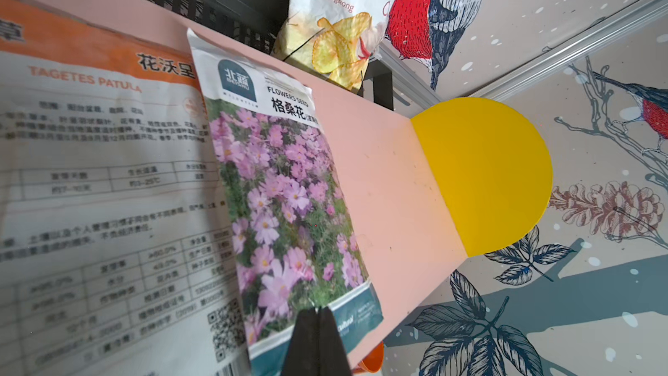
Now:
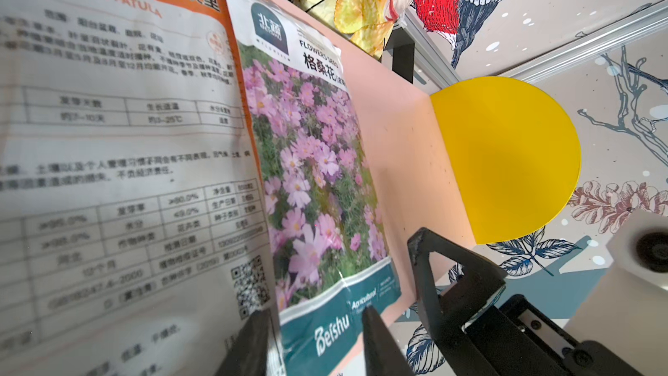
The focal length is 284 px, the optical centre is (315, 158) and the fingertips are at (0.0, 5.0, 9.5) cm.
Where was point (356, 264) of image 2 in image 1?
[329, 293]
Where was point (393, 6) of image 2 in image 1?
[364, 46]
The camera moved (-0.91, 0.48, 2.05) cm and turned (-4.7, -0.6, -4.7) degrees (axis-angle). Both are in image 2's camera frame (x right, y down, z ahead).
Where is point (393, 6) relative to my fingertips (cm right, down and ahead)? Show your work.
Same point in image 1: (364, 46)
Lens distortion: small, but non-square pixels can throw off triangulation
Estimated depth ≈ 26.6 cm
Right of the camera ≈ 7.3 cm
Down from the camera ≈ -13.4 cm
Offset = (right, down, depth) - fingertips = (7.3, -13.4, 26.6) - (0.0, 5.0, 9.5) = (7.3, -18.4, 17.1) cm
Would closing now pinch that exact spot? no
